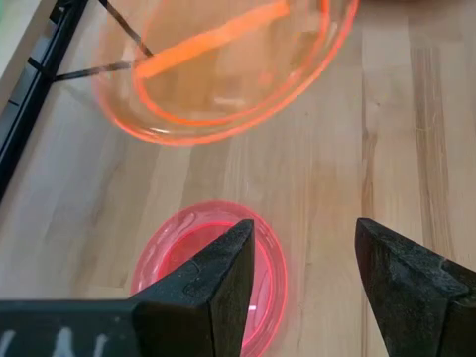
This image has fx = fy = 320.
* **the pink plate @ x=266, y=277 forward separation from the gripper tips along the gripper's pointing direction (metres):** 0.136
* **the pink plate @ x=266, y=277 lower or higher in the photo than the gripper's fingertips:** lower
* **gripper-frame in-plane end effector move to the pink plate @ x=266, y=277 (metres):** left by 0.019, down by 0.116
